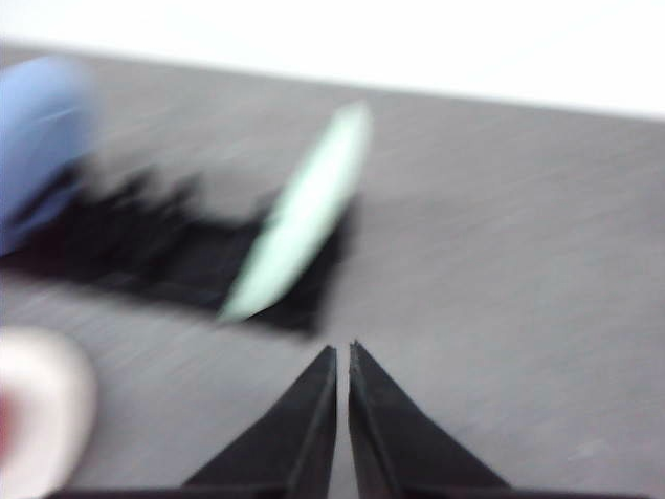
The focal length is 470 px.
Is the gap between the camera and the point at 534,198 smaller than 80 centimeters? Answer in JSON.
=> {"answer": true}
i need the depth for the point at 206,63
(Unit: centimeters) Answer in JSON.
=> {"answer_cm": 81.9}
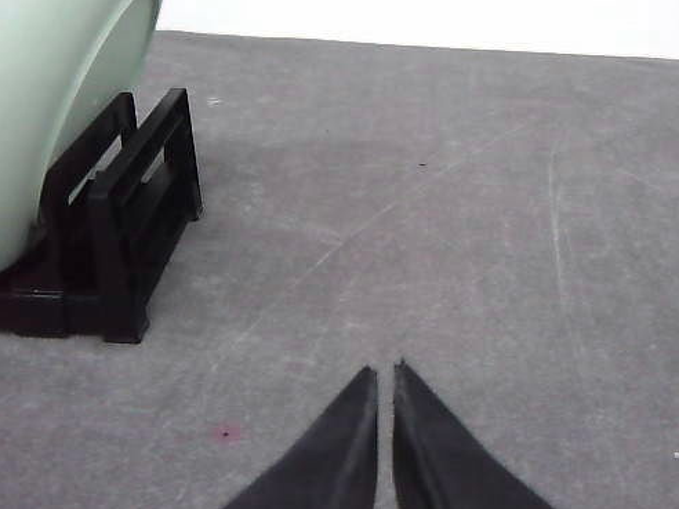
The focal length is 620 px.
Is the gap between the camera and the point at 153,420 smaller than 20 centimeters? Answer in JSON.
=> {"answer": false}
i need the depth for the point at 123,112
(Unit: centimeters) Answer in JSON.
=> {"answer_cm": 31.6}
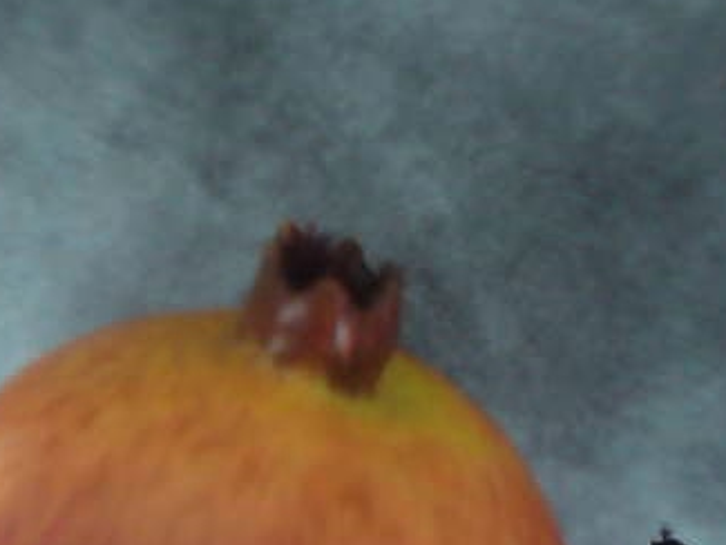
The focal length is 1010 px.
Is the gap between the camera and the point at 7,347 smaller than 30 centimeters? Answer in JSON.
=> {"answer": true}
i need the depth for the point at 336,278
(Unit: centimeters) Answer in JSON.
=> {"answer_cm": 10.4}
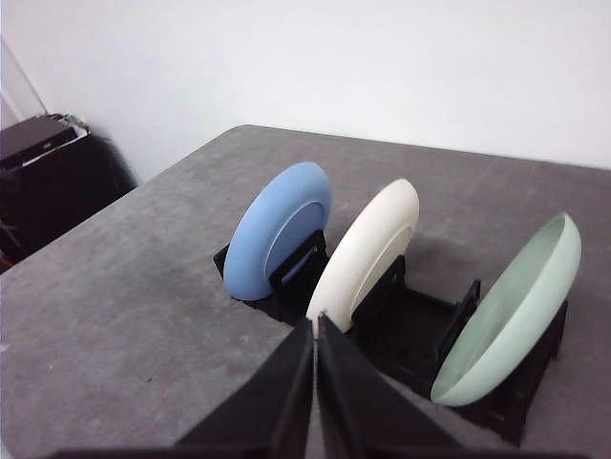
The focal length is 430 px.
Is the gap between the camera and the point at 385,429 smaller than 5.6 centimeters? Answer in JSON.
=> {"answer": false}
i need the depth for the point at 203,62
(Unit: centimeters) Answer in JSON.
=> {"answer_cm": 110.5}
